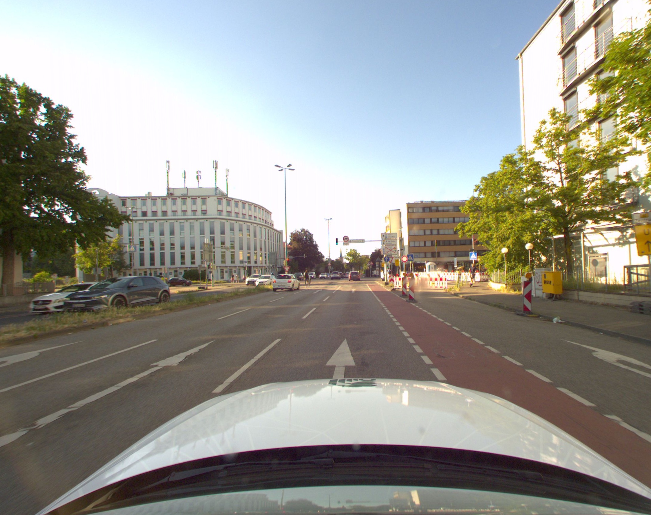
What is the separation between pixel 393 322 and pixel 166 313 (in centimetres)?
929

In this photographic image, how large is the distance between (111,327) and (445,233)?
71.6m

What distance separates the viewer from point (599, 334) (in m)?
6.38

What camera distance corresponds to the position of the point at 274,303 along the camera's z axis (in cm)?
1526

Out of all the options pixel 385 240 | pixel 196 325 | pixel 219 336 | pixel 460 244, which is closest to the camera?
pixel 219 336

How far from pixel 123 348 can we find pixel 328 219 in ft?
212

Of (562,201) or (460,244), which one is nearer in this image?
(562,201)

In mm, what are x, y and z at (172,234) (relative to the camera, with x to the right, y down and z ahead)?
(-36884, -5385, 74010)

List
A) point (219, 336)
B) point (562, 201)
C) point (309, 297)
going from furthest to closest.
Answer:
point (309, 297), point (562, 201), point (219, 336)

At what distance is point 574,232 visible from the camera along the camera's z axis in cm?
1518

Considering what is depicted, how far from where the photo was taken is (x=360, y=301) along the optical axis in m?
15.1

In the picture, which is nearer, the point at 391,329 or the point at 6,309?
the point at 391,329

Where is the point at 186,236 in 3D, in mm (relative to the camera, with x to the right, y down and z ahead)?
(-33446, -4978, 73892)

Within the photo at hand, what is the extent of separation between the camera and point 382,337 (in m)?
6.73

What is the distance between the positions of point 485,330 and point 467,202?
1857 centimetres

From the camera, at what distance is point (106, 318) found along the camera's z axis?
33.1 feet

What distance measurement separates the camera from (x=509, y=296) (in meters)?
14.3

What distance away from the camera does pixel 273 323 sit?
360 inches

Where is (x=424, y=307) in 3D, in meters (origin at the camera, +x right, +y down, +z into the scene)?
(4.26, 2.10, 11.96)

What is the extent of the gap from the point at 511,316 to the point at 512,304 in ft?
9.48

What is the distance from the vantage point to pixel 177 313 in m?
12.3

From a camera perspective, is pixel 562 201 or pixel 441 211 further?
pixel 441 211

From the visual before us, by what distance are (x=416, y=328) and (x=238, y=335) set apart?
15.2 feet
